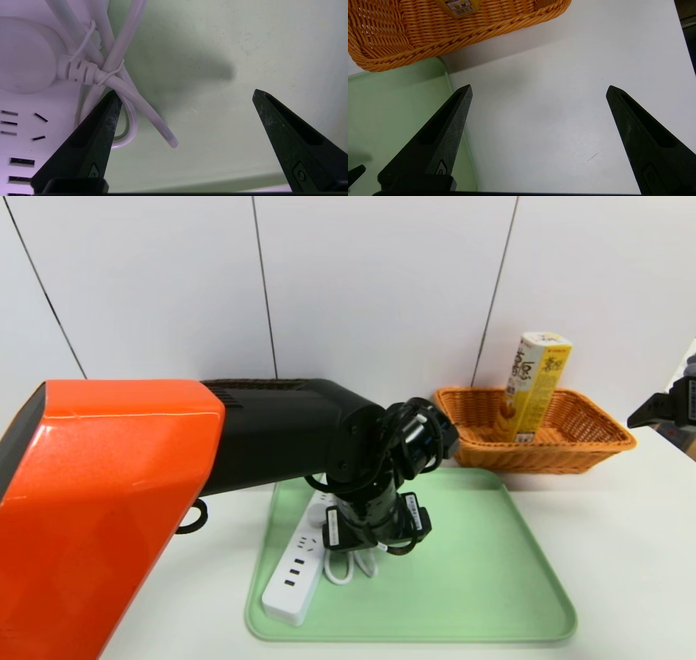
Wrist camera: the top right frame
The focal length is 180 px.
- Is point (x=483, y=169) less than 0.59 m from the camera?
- yep
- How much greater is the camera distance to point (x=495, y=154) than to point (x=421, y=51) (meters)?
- Around 0.082 m deeper.
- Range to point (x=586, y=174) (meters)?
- That's 0.299 m.
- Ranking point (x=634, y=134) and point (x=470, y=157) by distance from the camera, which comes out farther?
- Point (x=470, y=157) is more distant.
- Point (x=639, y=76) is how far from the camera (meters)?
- Depth: 0.299 m.
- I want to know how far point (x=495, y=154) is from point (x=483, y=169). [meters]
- Approximately 0.033 m.
